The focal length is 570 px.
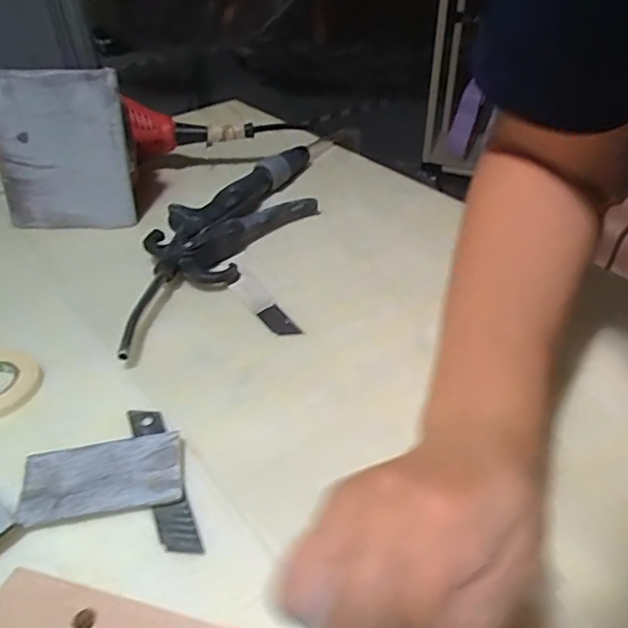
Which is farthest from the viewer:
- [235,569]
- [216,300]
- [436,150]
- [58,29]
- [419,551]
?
[436,150]

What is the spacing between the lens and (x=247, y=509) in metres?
0.276

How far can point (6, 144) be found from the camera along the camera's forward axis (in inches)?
18.74

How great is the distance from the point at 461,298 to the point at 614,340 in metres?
0.130

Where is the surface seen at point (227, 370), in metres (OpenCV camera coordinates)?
(-0.053, 0.035, 0.356)

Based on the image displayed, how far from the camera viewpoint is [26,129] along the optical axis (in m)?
0.468

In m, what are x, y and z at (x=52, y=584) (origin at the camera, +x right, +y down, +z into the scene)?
(-0.085, 0.088, 0.183)

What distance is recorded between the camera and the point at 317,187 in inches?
21.69

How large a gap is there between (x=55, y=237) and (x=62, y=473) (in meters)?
0.280

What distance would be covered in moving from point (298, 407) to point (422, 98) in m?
2.413

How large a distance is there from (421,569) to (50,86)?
1.483 feet

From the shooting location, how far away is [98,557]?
0.259m

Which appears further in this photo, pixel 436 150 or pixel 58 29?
pixel 436 150

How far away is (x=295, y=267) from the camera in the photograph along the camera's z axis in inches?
17.92

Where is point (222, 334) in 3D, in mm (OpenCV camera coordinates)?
(-61, 14, 384)

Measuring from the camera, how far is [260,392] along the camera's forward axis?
341 mm

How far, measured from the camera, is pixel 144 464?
0.962ft

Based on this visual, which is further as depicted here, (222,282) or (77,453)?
(222,282)

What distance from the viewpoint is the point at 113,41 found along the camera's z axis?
2427 mm

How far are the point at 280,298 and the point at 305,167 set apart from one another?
0.711 ft

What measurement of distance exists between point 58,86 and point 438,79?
1.552 metres

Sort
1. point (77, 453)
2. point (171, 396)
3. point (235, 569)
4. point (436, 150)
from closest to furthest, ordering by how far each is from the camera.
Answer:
point (235, 569) < point (77, 453) < point (171, 396) < point (436, 150)

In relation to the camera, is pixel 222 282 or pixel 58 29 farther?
pixel 58 29
